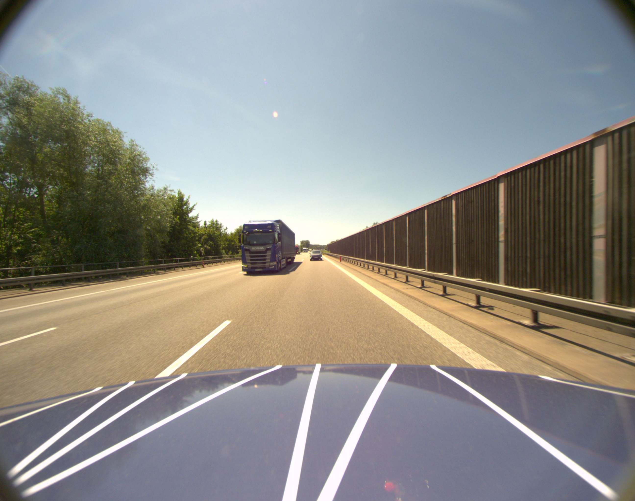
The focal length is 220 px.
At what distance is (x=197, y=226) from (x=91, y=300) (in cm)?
2418

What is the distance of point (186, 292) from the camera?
9.51 m

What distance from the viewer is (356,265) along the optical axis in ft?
68.5

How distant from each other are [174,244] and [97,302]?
2067 cm

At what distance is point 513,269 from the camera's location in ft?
18.2

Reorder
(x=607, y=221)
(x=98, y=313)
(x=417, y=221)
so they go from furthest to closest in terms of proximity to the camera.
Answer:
1. (x=417, y=221)
2. (x=98, y=313)
3. (x=607, y=221)

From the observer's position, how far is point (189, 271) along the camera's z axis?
21.6 m

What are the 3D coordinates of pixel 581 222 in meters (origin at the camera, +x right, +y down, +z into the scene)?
(4.81, -0.55, 4.08)

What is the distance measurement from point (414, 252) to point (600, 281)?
7220mm

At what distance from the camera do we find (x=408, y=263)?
1160 cm

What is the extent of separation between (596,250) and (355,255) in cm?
2328

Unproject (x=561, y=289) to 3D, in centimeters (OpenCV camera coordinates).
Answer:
(488, 74, 448)

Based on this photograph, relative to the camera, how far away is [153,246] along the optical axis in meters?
23.0

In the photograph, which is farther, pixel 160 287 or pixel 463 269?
pixel 160 287

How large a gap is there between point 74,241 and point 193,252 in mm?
12594

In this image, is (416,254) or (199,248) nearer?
(416,254)

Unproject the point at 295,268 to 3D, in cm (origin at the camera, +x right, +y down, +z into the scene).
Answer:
(-210, 140, 2018)

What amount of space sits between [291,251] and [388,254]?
13092mm

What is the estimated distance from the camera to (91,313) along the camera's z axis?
261 inches

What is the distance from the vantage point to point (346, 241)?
35.1m

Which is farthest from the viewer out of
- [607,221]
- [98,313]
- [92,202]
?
[92,202]

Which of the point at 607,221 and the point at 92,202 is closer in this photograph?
the point at 607,221

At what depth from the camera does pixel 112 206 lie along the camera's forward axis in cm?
1636
